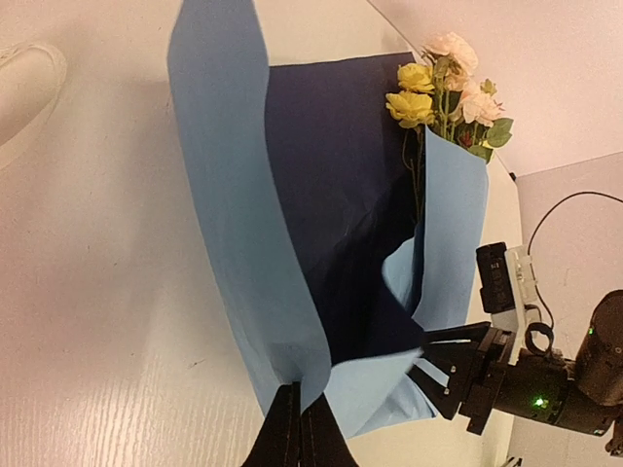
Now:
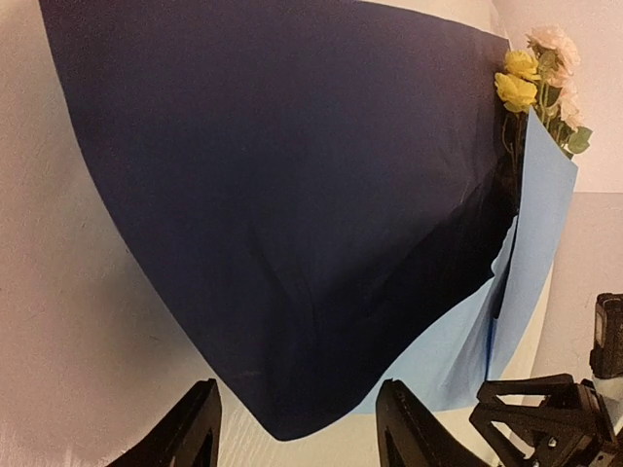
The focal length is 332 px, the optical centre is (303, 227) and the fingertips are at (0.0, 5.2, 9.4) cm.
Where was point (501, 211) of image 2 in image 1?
[405, 225]
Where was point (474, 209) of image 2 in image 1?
[365, 235]
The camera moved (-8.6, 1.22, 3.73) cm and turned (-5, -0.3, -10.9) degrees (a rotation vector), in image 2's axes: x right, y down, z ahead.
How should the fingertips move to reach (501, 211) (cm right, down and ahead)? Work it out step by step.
In image 1: (405, 225)
Lens distortion: too large to triangulate
Estimated depth ≈ 26.1 cm
Right of the camera ≈ 17.8 cm
Down from the camera ≈ -1.4 cm
From the fingertips = (right, down, depth) - fingertips = (17.8, -1.4, 26.1) - (0.0, 5.2, 9.4) = (17.8, -6.6, 16.7) cm
Is that point where the fingertips would close? no
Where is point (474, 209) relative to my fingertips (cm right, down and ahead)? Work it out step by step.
In image 1: (365, 235)
Lens distortion: too large to triangulate
Estimated depth ≈ 23.8 cm
Right of the camera ≈ 13.5 cm
Down from the camera ≈ -1.4 cm
From the fingertips = (right, down, depth) - fingertips = (13.5, -1.4, 23.8) - (0.0, 5.2, 9.4) = (13.5, -6.6, 14.4) cm
Is that point where the fingertips would close? no
